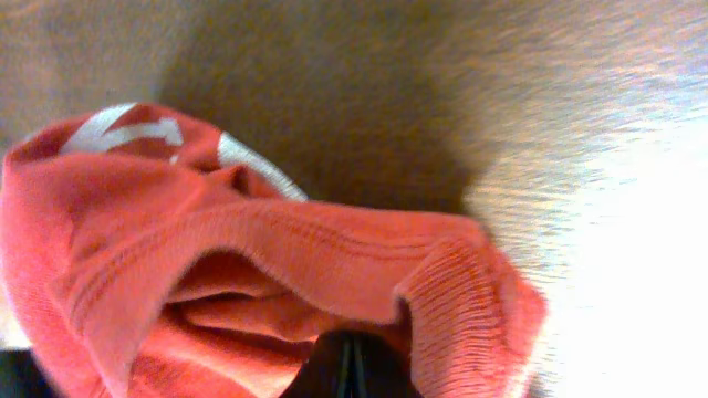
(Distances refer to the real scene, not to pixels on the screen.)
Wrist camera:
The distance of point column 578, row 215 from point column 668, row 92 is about 3.0 cm.
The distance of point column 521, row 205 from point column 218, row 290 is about 8.0 cm.
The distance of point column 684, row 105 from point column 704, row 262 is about 3.7 cm.
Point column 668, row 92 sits 6.7 cm from the camera.
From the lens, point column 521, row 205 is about 8.9 cm away.
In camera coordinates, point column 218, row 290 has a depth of 9.2 cm.
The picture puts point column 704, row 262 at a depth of 7.9 cm.
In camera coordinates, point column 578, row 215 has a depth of 8.5 cm.
